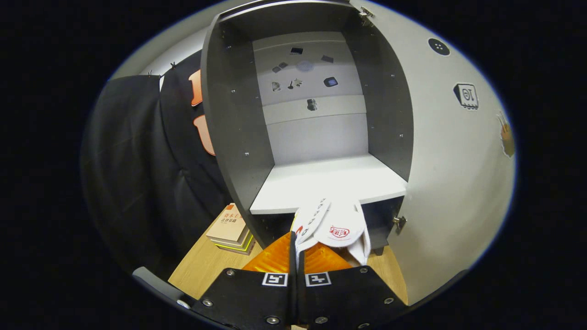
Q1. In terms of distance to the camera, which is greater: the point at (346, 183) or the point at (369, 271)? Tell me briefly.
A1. Looks like the point at (346, 183).

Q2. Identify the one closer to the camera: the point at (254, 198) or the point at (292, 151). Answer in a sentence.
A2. The point at (254, 198) sits closer.

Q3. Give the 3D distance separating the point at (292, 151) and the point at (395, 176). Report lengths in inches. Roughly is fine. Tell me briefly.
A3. Just about 13 inches.

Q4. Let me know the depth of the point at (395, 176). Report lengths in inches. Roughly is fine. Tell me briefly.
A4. Looks like 12 inches.

